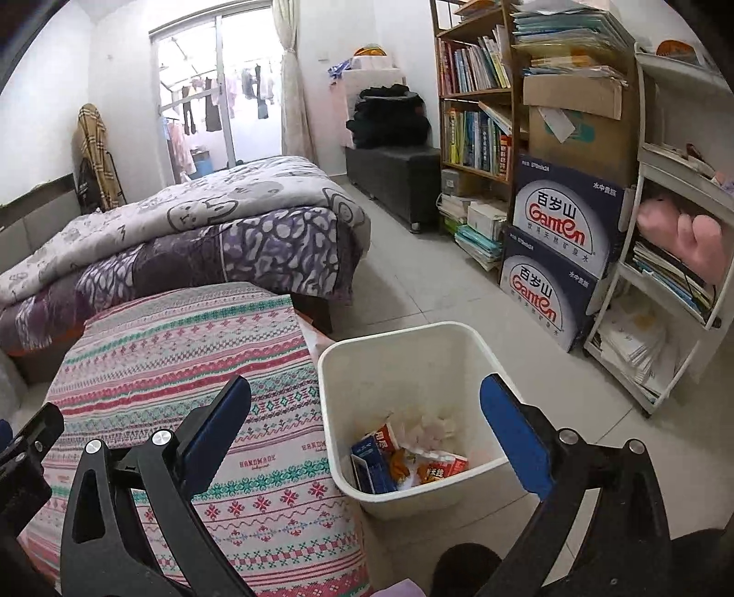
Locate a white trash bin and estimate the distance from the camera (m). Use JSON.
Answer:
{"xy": [464, 340], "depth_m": 0.397}

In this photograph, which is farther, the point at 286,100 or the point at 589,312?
the point at 286,100

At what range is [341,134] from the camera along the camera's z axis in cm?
209.3

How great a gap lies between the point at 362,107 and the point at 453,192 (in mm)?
983

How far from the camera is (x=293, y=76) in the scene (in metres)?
1.802

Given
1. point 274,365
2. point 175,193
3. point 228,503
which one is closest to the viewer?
point 228,503

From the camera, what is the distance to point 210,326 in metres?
0.426

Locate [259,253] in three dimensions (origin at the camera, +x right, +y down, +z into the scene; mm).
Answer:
(-239, -105, 591)

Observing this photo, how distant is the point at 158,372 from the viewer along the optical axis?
0.343 m

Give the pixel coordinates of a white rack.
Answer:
(654, 284)

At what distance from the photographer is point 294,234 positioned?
1.963 feet

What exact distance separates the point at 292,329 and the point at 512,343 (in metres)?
0.603

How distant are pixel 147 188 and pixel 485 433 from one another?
308.7cm

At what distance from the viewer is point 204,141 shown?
6.785ft

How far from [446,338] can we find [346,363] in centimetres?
15.1

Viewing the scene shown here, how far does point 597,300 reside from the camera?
552mm

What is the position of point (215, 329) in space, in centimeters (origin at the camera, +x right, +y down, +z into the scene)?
(-25.2, 4.7, 42.0)

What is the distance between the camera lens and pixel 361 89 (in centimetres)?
163.8

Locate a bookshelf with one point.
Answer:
[477, 106]

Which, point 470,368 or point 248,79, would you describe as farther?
point 248,79
